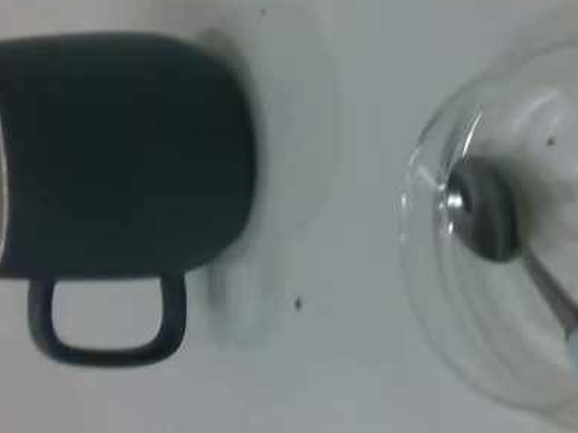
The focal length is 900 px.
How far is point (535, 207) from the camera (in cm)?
21.0
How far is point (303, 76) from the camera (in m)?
0.29
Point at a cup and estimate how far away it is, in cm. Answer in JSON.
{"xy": [105, 147], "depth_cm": 28.5}
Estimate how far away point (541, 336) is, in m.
0.21
